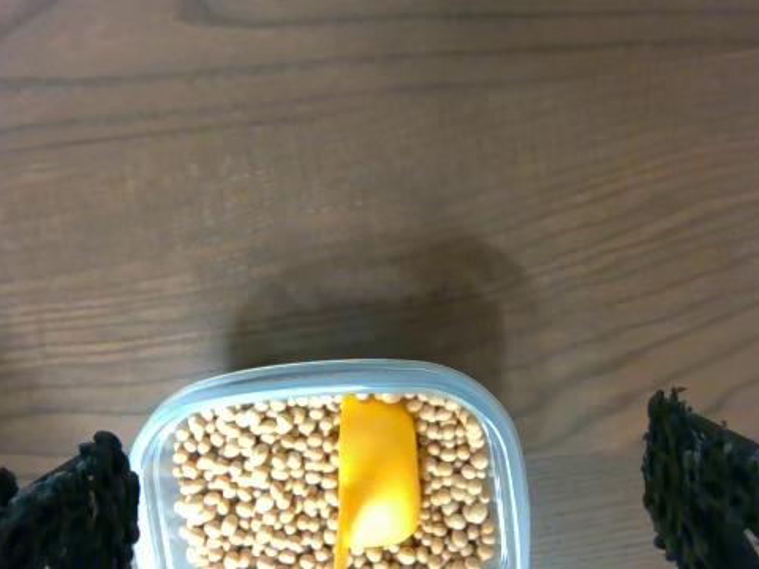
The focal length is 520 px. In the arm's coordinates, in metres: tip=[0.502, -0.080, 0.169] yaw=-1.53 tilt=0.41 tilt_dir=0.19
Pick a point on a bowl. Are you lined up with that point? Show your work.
Bowl: pixel (351, 376)
Spot straight below the gripper: (389, 362)
Offset right in the picture ≈ -0.015 m
Offset up in the picture ≈ -0.006 m
Picture right, in the arm's axes = (cos(yaw), sin(yaw)) = (cos(-1.53), sin(-1.53)) = (0.041, -0.999)
Picture up, in the arm's axes = (-sin(yaw), cos(yaw)) = (0.999, 0.041)
Move = offset right * picture right + offset up * picture up = -0.015 * (0.041, -0.999) + (-0.006) * (0.999, 0.041) = (-0.007, 0.015) m
Target = tip + move = (0.502, -0.080) + (-0.007, 0.015) = (0.495, -0.065) m
Distance to move = sqrt((-0.007)^2 + 0.015^2) = 0.017 m
Lined up (within 0.02 m)? 0.017 < 0.02, so yes
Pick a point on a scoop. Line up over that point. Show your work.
Scoop: pixel (380, 476)
Spot straight below the gripper: (389, 362)
Offset right in the picture ≈ -0.004 m
Offset up in the picture ≈ -0.046 m
Picture right, in the arm's axes = (cos(yaw), sin(yaw)) = (cos(-1.53), sin(-1.53)) = (0.041, -0.999)
Picture up, in the arm's axes = (-sin(yaw), cos(yaw)) = (0.999, 0.041)
Move = offset right * picture right + offset up * picture up = -0.004 * (0.041, -0.999) + (-0.046) * (0.999, 0.041) = (-0.046, 0.002) m
Target = tip + move = (0.502, -0.080) + (-0.046, 0.002) = (0.456, -0.078) m
Distance to move = sqrt((-0.046)^2 + 0.002^2) = 0.046 m
Lined up before moving (within 0.02 m)? 0.046 >= 0.02, so no
